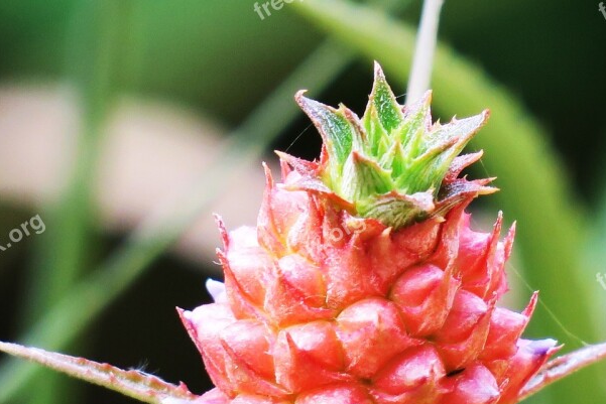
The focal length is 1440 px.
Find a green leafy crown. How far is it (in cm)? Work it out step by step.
Position in the image: (394, 157)
Edges: (299, 105), (495, 189)
Span in pixels = √((495 − 299)² + (189 − 105)²) = 213 px
Actual span ≈ 2.3 cm
Depth = focal length × actual span / span in pixels = 1440 × 2.3 / 213 = 15.5 cm
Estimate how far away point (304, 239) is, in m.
0.163
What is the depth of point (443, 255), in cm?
16.2
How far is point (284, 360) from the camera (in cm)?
16.1
